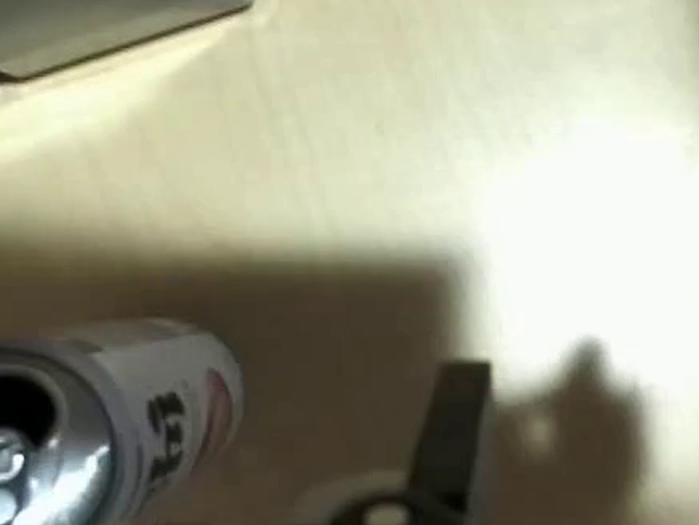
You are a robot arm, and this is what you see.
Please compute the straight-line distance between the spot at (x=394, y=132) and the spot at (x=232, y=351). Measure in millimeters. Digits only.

96

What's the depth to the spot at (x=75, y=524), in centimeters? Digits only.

28.2

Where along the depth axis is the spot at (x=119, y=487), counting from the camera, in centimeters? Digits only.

28.4

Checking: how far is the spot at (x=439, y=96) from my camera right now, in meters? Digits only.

0.424

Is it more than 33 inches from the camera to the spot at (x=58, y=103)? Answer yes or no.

no

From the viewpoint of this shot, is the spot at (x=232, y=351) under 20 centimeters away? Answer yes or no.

no

